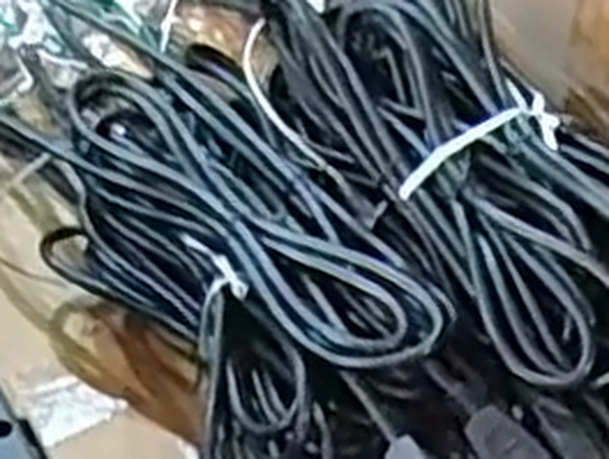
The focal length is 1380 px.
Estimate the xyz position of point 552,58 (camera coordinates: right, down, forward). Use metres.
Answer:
(0.133, -0.092, 0.749)

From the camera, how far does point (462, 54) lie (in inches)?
25.78

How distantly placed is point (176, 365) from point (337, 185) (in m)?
0.122

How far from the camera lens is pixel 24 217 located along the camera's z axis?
2.471ft

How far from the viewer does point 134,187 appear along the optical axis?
0.682 metres

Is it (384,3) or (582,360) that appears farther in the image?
(384,3)

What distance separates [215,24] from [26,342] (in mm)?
250

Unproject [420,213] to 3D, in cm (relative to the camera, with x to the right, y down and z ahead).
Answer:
(5.2, -0.7, 62.0)

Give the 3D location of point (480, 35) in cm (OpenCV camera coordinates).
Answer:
(8.4, -9.2, 66.4)

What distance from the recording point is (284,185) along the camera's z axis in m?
0.652

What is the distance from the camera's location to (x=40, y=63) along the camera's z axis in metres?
0.817

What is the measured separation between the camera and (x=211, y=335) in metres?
0.619

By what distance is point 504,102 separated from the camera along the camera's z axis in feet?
2.096

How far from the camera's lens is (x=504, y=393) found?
58.4 centimetres

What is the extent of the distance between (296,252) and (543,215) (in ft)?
0.363

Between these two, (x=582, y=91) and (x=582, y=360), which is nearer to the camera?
(x=582, y=360)

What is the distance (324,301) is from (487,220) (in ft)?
0.263

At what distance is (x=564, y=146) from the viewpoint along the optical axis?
626mm

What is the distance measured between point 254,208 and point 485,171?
0.106m

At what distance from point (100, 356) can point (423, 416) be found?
0.187 m
